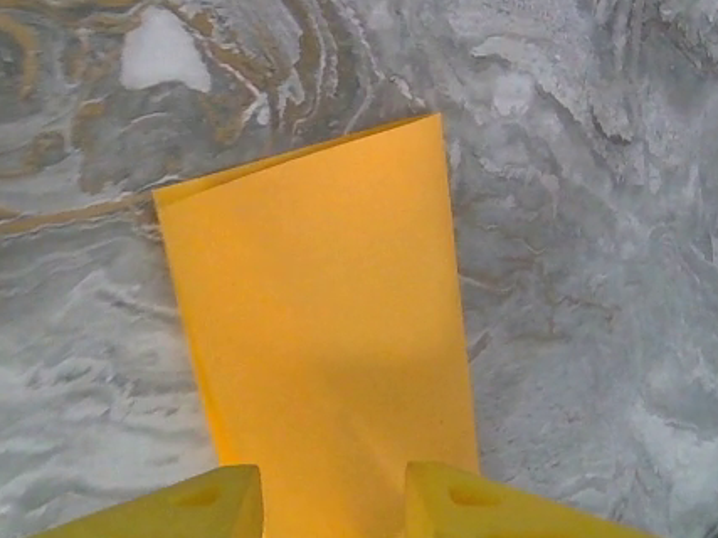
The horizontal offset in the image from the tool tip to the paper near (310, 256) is 0.5cm to the left.
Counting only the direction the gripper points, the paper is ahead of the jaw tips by 9.0cm.
